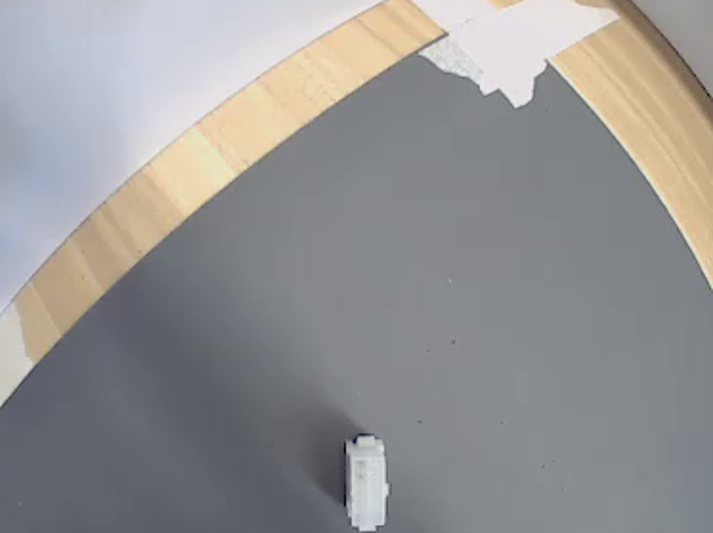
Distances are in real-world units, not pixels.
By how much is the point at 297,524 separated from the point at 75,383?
0.312 ft

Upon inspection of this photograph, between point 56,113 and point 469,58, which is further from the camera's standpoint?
point 469,58

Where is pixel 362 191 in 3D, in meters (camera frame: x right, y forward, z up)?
(0.002, 0.185, 0.025)

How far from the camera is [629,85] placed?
201 millimetres

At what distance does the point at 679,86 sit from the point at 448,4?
132 millimetres

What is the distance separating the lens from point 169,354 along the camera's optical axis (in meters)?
0.174

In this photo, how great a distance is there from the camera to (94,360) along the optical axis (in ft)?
0.566

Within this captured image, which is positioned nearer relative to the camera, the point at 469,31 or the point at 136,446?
the point at 136,446

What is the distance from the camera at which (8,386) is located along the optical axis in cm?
16.8

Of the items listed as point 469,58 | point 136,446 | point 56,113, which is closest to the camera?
point 56,113

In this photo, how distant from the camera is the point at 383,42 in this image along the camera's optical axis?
0.196 metres

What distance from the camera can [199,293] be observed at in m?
0.178

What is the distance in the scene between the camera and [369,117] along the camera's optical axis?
19.0 cm

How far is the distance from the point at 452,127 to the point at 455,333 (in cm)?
7.5

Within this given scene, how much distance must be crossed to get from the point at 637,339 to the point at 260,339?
0.142 meters

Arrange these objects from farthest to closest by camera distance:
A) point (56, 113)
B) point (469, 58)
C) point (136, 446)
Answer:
point (469, 58) > point (136, 446) > point (56, 113)

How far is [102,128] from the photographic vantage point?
0.143 m

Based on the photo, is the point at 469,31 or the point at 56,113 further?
the point at 469,31

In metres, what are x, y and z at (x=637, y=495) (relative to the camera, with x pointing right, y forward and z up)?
(0.119, 0.171, -0.092)

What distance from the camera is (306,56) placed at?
194mm

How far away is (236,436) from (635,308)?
0.156 metres

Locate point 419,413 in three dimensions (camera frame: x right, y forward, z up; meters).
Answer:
(0.021, 0.174, -0.048)

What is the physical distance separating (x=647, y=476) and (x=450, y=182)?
0.146 m
